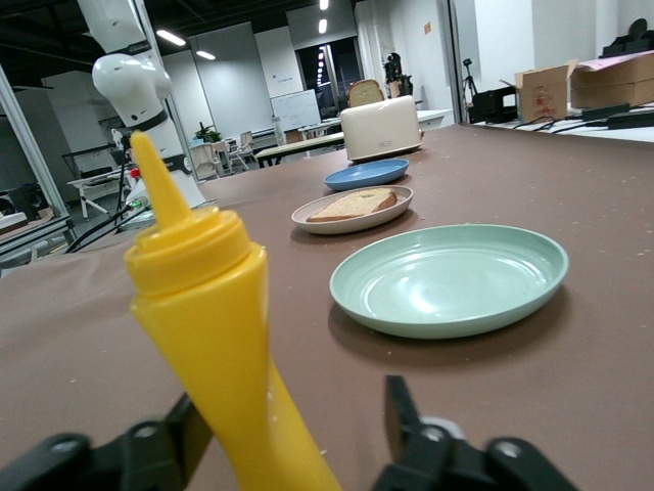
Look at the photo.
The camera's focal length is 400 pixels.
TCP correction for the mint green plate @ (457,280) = Right by 128 mm, up by 7 mm.
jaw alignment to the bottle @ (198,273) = Left by 18 mm, up by 63 mm.
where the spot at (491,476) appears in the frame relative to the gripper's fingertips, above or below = Below.
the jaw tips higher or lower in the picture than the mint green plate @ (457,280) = Lower.
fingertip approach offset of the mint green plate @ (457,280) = 195 mm.
